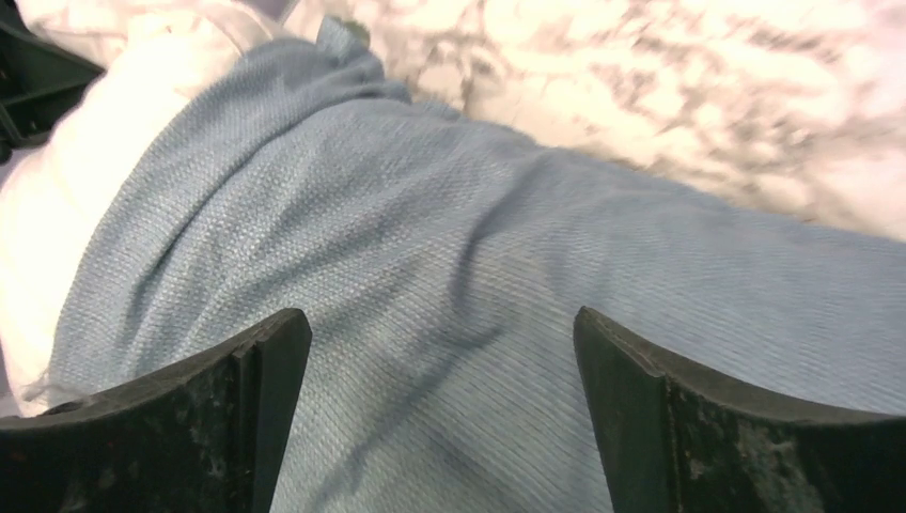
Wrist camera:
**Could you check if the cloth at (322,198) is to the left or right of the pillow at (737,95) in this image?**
left

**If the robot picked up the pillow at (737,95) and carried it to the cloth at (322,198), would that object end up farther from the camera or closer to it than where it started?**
closer

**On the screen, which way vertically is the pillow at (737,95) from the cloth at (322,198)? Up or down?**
up

